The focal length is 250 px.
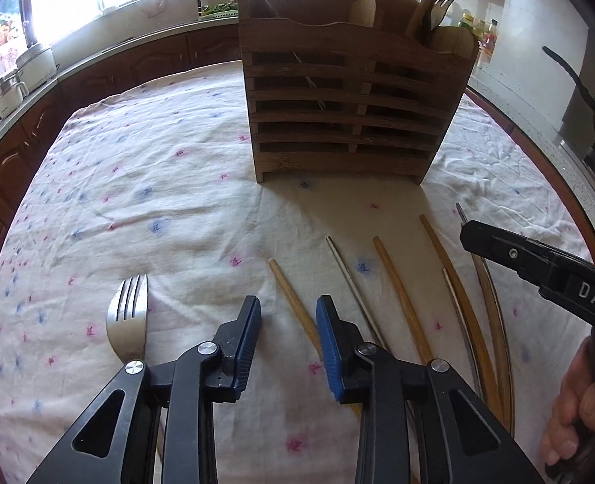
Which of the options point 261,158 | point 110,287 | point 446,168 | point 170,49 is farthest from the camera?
point 170,49

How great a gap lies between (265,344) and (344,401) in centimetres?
5.9

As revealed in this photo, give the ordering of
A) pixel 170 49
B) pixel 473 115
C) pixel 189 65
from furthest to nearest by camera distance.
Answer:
1. pixel 189 65
2. pixel 170 49
3. pixel 473 115

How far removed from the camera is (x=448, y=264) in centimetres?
14.7

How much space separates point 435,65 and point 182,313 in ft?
0.679

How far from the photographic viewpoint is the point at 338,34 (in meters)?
0.093

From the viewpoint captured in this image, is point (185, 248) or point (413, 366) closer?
point (413, 366)

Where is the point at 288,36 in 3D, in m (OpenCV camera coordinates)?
(-0.003, -0.104, 0.093)

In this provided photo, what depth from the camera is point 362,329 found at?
12.2 cm

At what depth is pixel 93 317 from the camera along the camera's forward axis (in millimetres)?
109

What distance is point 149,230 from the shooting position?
0.148 meters

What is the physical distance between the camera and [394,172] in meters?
0.184

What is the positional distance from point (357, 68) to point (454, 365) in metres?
0.178

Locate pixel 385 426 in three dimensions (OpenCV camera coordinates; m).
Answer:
(0.023, 0.046, 0.046)

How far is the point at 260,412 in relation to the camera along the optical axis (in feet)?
0.314

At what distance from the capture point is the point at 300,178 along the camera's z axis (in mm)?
181

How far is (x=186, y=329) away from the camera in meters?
0.115

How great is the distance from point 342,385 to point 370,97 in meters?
0.147

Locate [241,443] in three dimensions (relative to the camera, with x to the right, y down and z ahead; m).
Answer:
(-0.025, 0.095, 0.086)

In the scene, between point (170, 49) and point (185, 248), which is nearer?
point (185, 248)

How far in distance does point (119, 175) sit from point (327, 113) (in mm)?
186

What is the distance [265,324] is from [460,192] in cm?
20.3

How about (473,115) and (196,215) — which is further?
(473,115)
